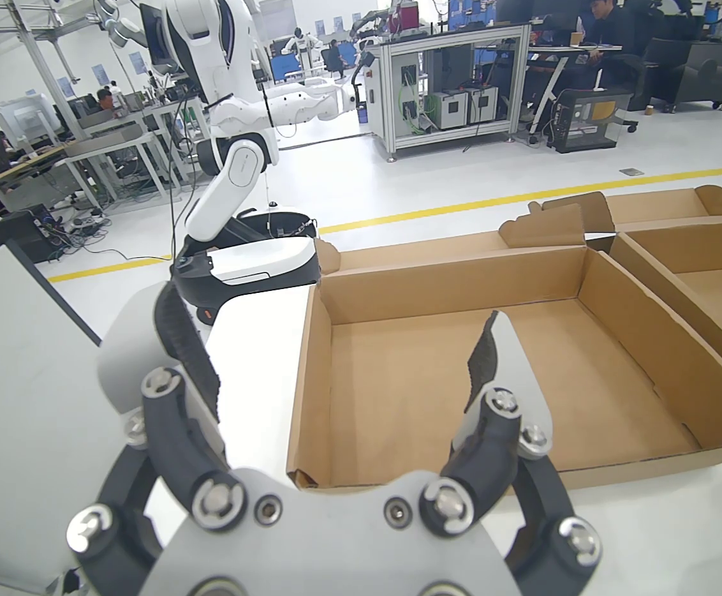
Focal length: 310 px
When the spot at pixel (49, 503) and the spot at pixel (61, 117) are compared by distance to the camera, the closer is the spot at pixel (49, 503).
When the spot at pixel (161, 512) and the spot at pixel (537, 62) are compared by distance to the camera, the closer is the spot at pixel (161, 512).
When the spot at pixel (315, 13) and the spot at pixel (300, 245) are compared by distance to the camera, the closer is the spot at pixel (300, 245).
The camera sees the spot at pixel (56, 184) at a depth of 2.77m.
